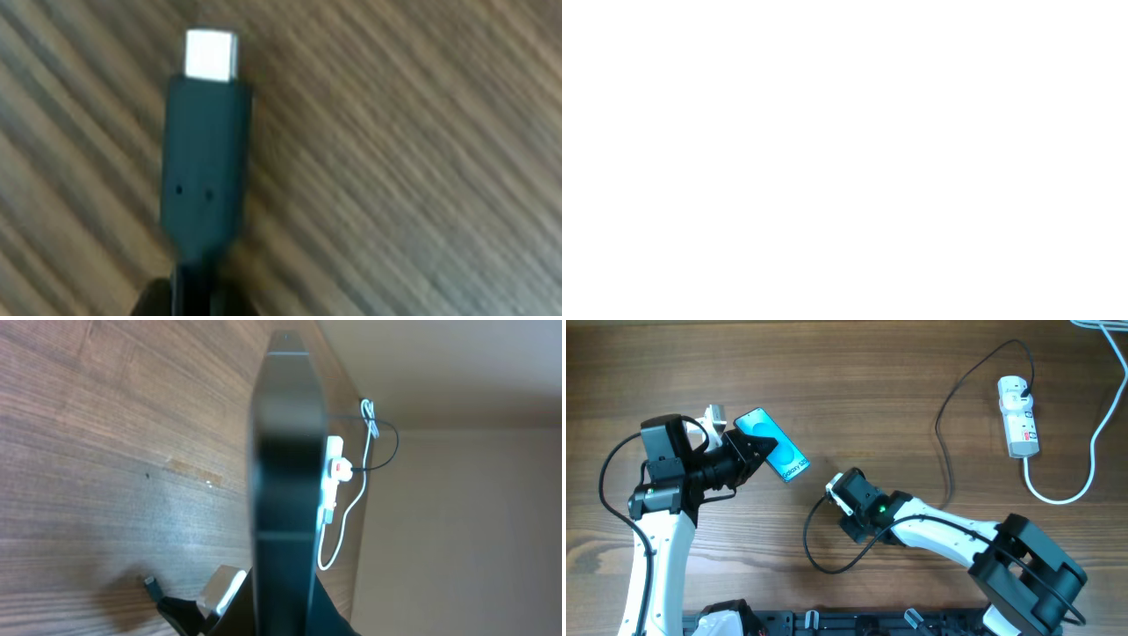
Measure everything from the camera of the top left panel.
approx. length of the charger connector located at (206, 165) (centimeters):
3
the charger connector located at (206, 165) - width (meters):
0.01
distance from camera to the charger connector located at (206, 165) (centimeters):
9
